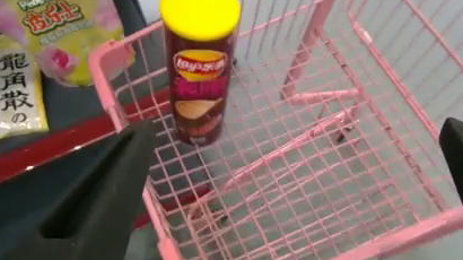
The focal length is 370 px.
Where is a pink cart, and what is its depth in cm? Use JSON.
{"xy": [398, 35], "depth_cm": 132.3}
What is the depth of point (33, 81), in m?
0.60
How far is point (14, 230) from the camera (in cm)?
90.6
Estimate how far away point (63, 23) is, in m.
0.53
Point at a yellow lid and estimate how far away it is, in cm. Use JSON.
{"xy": [199, 8], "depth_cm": 31.8}
